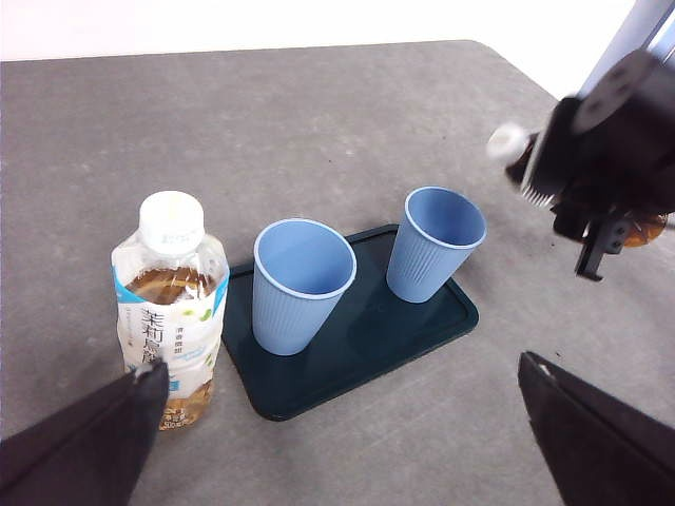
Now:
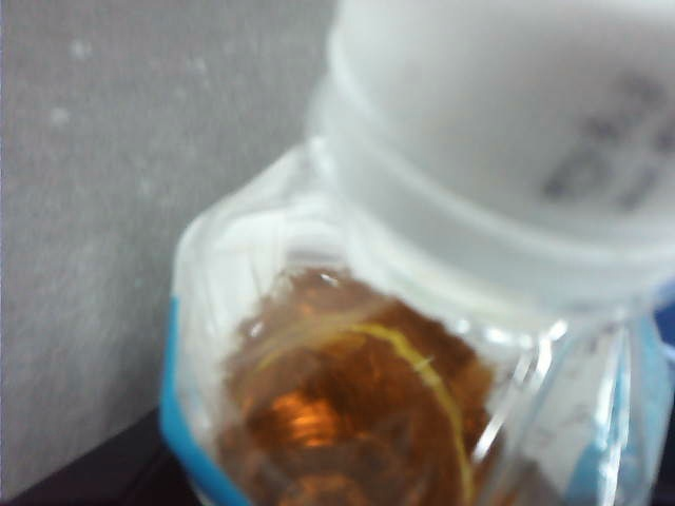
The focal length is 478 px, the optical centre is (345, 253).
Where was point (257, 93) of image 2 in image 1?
[124, 181]
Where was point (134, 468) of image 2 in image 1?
on the gripper
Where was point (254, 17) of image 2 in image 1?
[118, 126]
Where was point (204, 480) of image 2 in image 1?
on the gripper
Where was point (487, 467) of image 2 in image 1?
on the gripper
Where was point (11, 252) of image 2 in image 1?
out of view
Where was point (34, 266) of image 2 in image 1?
out of view
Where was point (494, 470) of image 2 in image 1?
on the gripper
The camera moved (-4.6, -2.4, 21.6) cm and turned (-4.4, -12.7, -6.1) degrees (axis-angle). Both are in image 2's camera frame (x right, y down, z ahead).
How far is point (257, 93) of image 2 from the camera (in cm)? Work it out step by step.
In image 1: (124, 181)
Lens distortion: small
Corrected for the turn = (124, 181) rotated by (4.4, 12.7, 6.1) degrees = (250, 133)
Shift in y = 133 - 93 = 40 px
Pixels from centre = 133 - 253 = -120 px
Depth = (focal length × move down - pixels from centre × move ahead) / shift = (478 × (-2.4) - (-120) × 21.6) / 40 = (-1147.2 - (-2592)) / 40 = 1444.8 / 40 = 36.1 cm
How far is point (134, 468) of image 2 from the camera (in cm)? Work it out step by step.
In image 1: it moves with the camera, so can't triangulate
Depth ≈ 7.6 cm
